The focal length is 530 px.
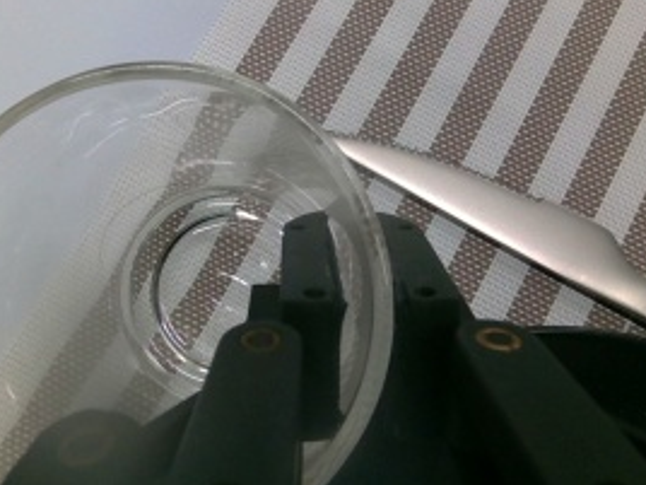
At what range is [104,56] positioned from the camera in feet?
0.553

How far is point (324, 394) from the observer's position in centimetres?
8.2

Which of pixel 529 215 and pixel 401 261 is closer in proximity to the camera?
pixel 401 261

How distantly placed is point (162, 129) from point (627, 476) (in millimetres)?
159

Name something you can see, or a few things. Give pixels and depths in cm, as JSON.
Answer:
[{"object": "knife", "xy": [541, 235], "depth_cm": 16.7}]

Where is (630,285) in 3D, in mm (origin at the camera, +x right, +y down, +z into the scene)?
(95, 13, 166)

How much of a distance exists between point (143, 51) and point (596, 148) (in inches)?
6.05

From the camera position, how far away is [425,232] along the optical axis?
0.554 ft

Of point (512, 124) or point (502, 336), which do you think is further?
point (512, 124)

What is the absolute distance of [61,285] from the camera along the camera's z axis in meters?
0.170

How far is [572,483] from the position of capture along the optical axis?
0.167 ft

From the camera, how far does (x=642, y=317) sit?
0.165m

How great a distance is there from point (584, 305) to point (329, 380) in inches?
4.72

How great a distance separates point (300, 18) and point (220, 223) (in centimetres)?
7.4

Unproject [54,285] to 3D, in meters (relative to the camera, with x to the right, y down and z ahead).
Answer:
(-0.089, 0.014, 0.170)

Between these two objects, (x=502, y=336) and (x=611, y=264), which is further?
(x=611, y=264)

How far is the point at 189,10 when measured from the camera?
172 millimetres

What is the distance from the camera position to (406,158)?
16.8cm
